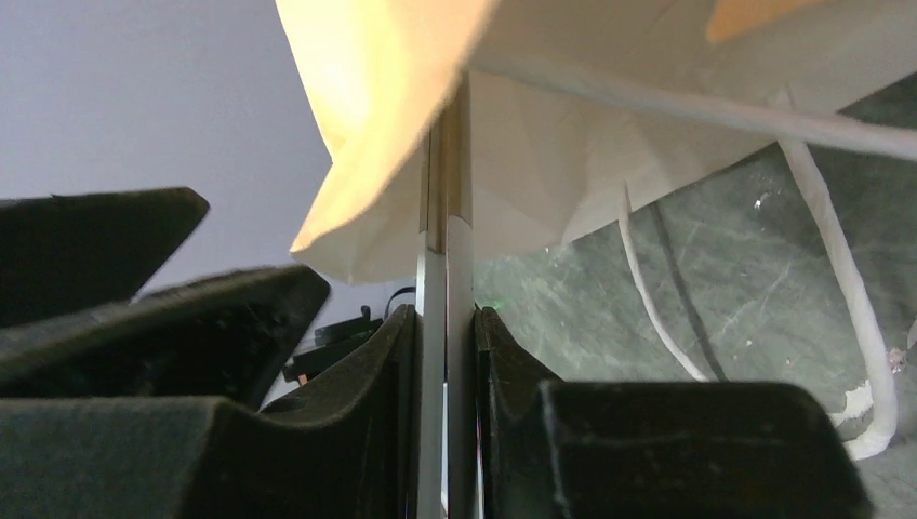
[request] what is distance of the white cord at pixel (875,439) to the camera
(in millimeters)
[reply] 129 mm
